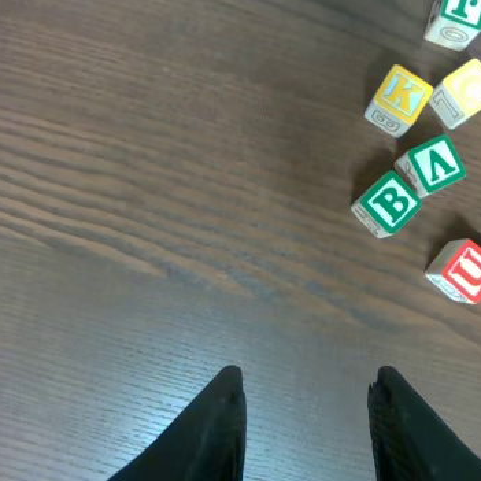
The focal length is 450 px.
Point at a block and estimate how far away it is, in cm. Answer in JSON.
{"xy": [403, 95], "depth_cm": 28.2}
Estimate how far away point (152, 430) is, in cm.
28.2
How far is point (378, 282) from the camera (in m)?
0.301
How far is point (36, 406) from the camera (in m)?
0.277
